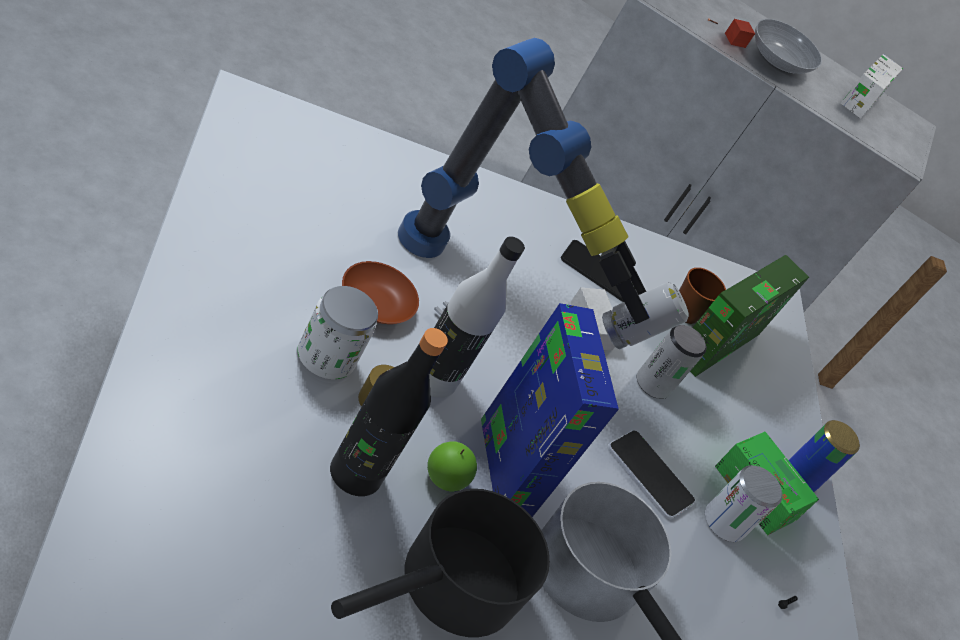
<question>distance from the phone at x=651, y=474 to the box at x=781, y=471? In feet, please.</question>
<answer>0.7ft</answer>
<question>So how far away from us is point x=748, y=486 in this picture? In feet, please.</question>
<answer>6.0ft</answer>
<question>Order the box at x=781, y=471 and point x=545, y=470 by distance to the camera: which is closest?</question>
<answer>point x=545, y=470</answer>
<question>Estimate the real-world distance between the bottle at x=472, y=318 and point x=748, y=486. In feet, please.</question>
<answer>1.6ft</answer>
<question>Which of these is closer to the viewer: the phone at x=651, y=474 or point x=29, y=88?</question>
<answer>the phone at x=651, y=474</answer>
<question>How far away from the viewer does the bottle at x=472, y=318 sit? In feet, please.</question>
<answer>5.7ft</answer>
<question>How far away does point x=850, y=606 sit from the point where this was shot? In feet, please.</question>
<answer>6.3ft</answer>
